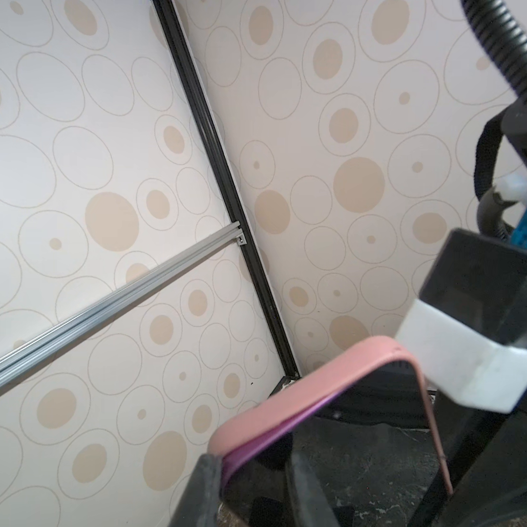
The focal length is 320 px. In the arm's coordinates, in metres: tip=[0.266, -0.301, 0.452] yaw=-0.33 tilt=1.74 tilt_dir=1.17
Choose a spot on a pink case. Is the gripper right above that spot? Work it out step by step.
Pink case: pixel (293, 391)
Going straight down, the gripper lands at: (248, 472)
Offset right in the image: about 0.020 m
Offset up in the image: about 0.009 m
Image right, in the arm's axes = (cos(yaw), sin(yaw)) = (cos(-0.33), sin(-0.33)) = (0.946, -0.324)
Image up, in the arm's axes = (-sin(yaw), cos(yaw)) = (0.324, 0.946)
Move = offset right * image right + offset up * image up = 0.020 * (0.946, -0.324) + 0.009 * (0.324, 0.946) = (0.022, 0.002) m
Target = tip + move = (0.266, -0.301) + (0.022, 0.002) = (0.288, -0.299) m
Length of the move = sqrt(0.022^2 + 0.002^2) = 0.022 m
Lined up (within 0.02 m)? 0.022 >= 0.02, so no
